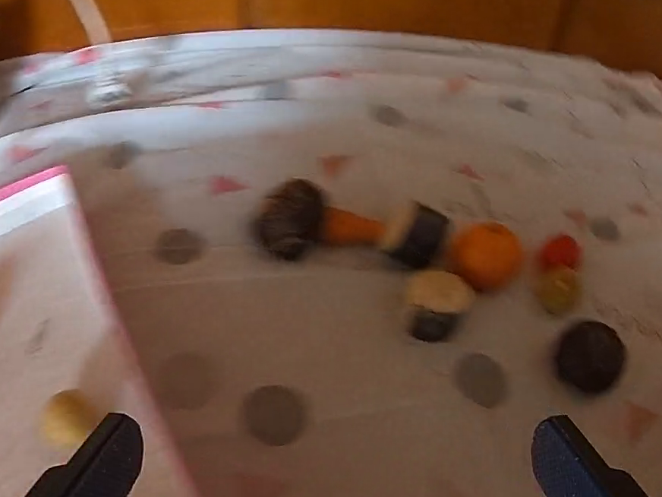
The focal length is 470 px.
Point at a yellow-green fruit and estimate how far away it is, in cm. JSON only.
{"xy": [67, 420], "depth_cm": 16.3}
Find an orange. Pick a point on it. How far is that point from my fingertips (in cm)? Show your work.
Where the fingertips would meet: pixel (334, 401), depth ≈ 13.1 cm
Orange: pixel (485, 252), depth ≈ 24.8 cm
Forward = object depth - fingertip depth = 24.8 - 13.1 = 11.7 cm
Right of the fingertips ≈ 8.3 cm
Down from the fingertips ≈ -5.0 cm
Straight-line distance = sqrt(forward^2 + right^2 + down^2) = sqrt(11.7^2 + 8.3^2 + (-5.0)^2) = 15.2 cm
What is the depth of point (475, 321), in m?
0.248
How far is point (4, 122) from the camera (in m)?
0.360
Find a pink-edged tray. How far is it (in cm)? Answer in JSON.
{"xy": [4, 286], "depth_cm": 22.9}
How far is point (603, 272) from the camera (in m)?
0.286
